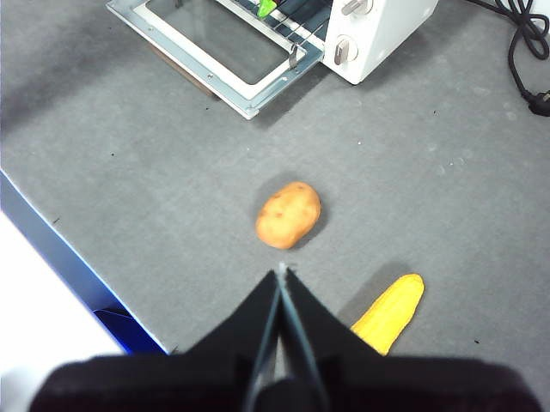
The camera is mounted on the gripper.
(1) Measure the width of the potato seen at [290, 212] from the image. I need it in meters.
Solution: about 0.060 m
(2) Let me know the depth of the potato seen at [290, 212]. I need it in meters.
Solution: about 0.449 m
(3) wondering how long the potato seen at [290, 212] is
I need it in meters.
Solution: about 0.087 m
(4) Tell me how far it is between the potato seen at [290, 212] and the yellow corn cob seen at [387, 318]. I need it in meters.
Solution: about 0.156 m
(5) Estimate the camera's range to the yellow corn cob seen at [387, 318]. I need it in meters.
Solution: about 0.418 m
